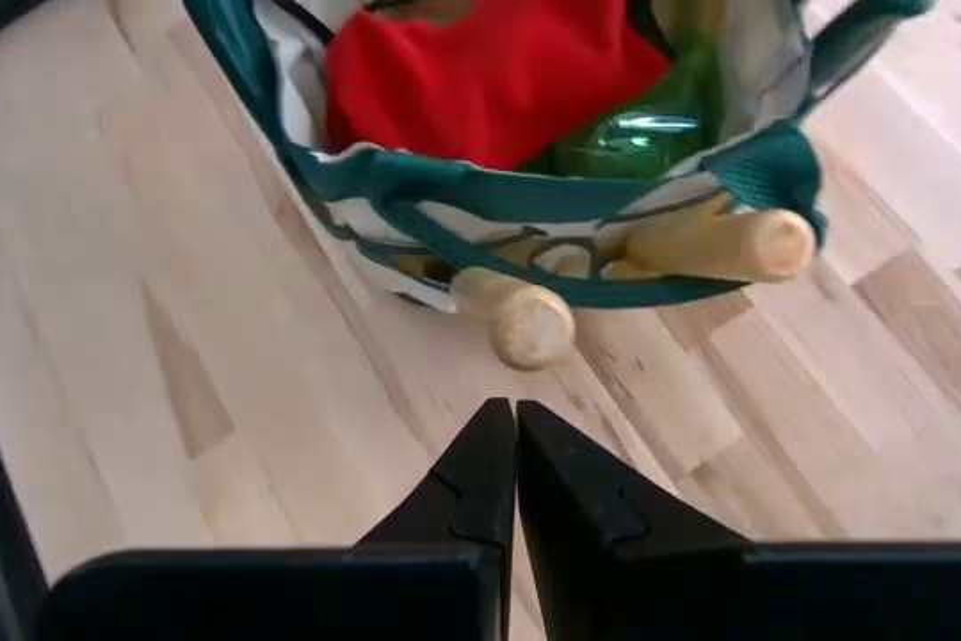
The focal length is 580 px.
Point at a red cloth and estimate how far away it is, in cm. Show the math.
Location: (474, 89)
Edge pixels: (330, 84), (654, 84)
Size in pixels = 654 − 330 = 324 px
Real size ≈ 12.3 cm
Distance = focal length × real size / size in pixels = 580 × 12.3 / 324 = 22.0 cm
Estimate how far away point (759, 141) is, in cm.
16.1
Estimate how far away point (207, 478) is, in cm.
32.2
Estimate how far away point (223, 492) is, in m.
0.319
